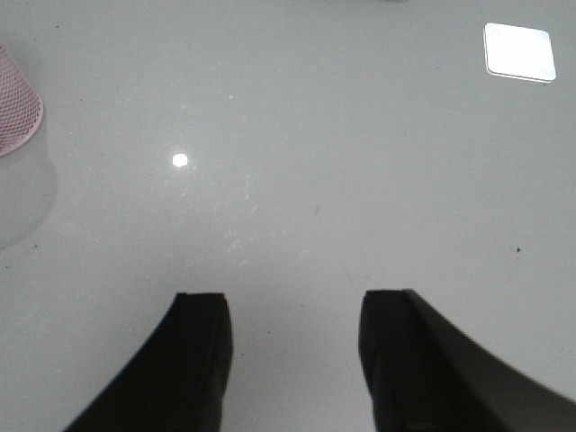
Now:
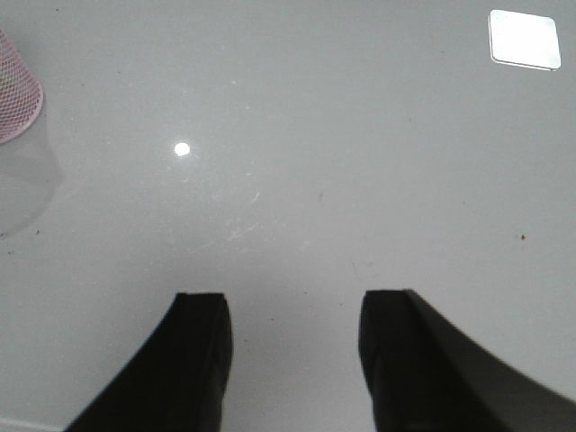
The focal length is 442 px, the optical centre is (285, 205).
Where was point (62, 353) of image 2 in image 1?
[58, 368]
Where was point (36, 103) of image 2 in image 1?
[36, 116]
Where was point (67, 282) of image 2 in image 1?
[64, 296]
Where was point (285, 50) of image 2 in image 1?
[282, 65]
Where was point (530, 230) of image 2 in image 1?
[528, 242]
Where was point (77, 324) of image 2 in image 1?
[74, 338]
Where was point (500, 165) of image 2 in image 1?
[497, 176]
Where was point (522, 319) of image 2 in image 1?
[521, 332]
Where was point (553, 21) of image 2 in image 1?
[547, 34]
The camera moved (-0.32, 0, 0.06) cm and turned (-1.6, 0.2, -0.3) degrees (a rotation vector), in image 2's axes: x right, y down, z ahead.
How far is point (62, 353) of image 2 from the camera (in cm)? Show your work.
Match in image 1: (58, 368)
Lens distortion: small
With the camera's turn undone = (58, 368) rotated by (1.6, -0.2, 0.3) degrees = (57, 353)
Disparity in x = 57 - 62 = -5 px, too small to triangulate
Depth by eye ≈ 27.7 cm
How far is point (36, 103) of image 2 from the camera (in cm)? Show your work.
Match in image 1: (36, 116)
Lens distortion: small
With the camera's turn undone = (36, 116) rotated by (1.6, -0.2, 0.3) degrees = (33, 102)
Disparity in x = 33 - 36 = -3 px, too small to triangulate
Depth by eye ≈ 34.8 cm
